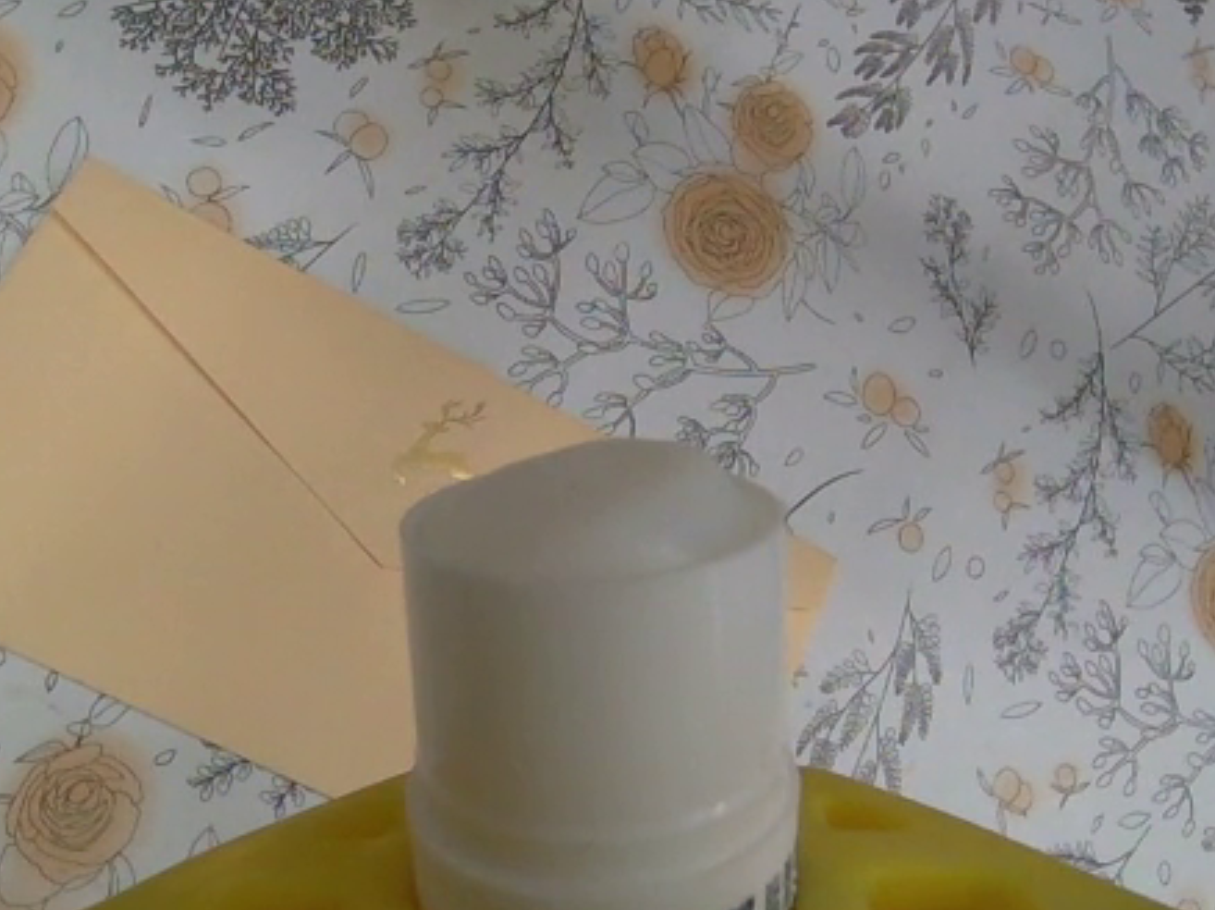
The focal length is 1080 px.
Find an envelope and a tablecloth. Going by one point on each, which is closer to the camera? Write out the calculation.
Envelope: at (170, 517), depth ≈ 25.0 cm
Tablecloth: at (1027, 181), depth ≈ 35.3 cm
Comparison: 25.0 < 35.3
Closer to the camera: envelope
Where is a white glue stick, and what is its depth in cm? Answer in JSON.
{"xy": [597, 683], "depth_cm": 5.7}
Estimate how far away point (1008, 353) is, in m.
0.335
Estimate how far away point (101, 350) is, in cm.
25.4
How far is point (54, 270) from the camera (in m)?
0.255
